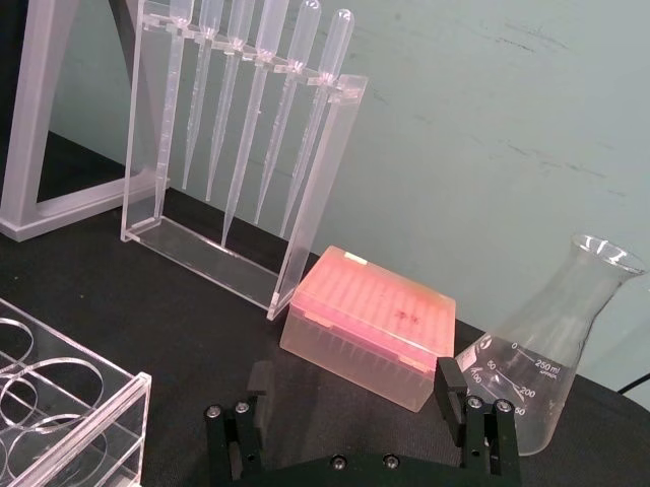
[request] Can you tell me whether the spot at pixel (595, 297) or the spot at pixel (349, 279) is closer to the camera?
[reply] the spot at pixel (595, 297)
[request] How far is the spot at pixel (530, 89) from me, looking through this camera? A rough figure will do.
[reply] 56 cm
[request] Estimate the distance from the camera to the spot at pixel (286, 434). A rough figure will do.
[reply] 24 cm
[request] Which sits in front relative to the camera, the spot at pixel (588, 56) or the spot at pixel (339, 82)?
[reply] the spot at pixel (339, 82)
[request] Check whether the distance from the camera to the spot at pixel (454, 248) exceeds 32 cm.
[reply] yes
